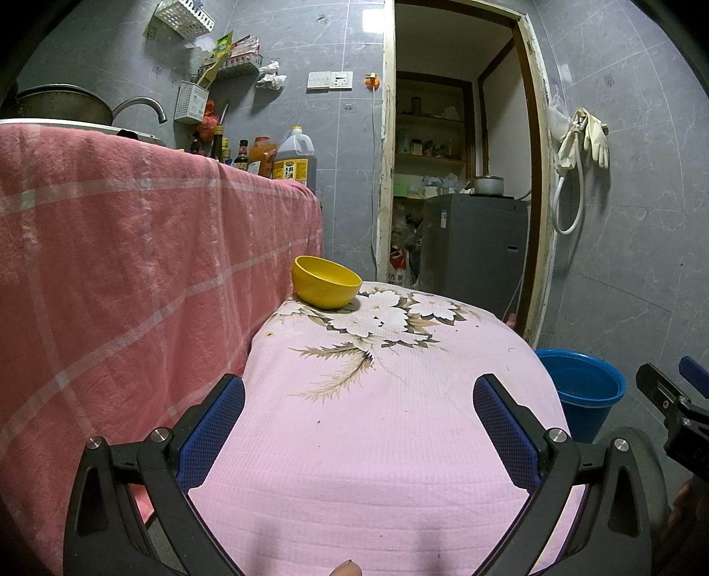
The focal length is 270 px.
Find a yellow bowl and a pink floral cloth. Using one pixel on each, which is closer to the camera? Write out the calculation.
Yellow bowl: at (326, 282), depth ≈ 46.5 cm
Pink floral cloth: at (377, 426), depth ≈ 23.6 cm
Depths: 23.6 < 46.5
Closer to the camera: pink floral cloth
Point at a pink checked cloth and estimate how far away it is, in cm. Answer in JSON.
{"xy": [133, 248], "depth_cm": 14.4}
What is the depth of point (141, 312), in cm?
15.9
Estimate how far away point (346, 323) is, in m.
0.460
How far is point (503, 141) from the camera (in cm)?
147.9
